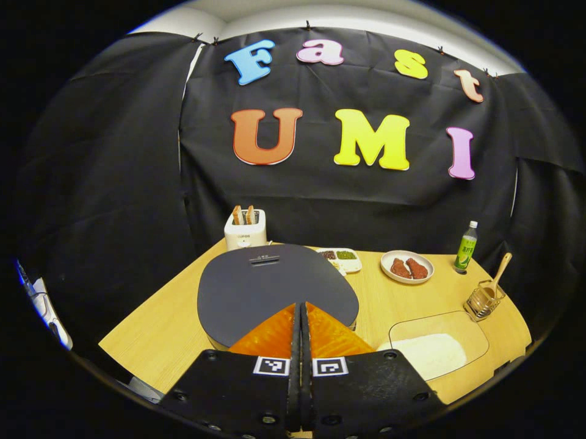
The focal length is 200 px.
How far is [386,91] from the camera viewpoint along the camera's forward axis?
63.7 centimetres

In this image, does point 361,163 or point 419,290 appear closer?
point 419,290

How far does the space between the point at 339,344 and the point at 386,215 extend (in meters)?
0.87

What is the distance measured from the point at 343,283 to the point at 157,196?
89.9 centimetres

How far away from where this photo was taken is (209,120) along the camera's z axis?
2.481 ft

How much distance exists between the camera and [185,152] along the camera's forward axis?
79.8 cm

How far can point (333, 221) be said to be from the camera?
34.87 inches

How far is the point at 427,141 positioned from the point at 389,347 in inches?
36.97

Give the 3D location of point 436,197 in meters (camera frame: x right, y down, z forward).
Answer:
(0.678, -0.122, 0.739)

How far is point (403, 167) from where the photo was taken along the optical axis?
2.489 feet

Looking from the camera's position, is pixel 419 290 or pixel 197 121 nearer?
pixel 419 290

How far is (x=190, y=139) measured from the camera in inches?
30.57

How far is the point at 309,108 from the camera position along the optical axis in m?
0.74

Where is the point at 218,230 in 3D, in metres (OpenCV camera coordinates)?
(-0.392, 0.065, 0.963)

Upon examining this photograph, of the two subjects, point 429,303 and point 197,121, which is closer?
point 429,303

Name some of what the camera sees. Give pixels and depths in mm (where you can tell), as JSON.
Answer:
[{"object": "rice cooker", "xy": [276, 283], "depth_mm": 222}, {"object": "wooden table", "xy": [162, 329]}, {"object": "wooden spoon", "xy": [500, 271]}, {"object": "clear tray", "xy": [438, 347]}, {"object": "small dish", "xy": [340, 255], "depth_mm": 687}, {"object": "wire chopstick holder", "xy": [483, 300]}]

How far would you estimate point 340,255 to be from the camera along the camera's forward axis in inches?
26.85

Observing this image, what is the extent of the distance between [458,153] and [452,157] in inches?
1.76
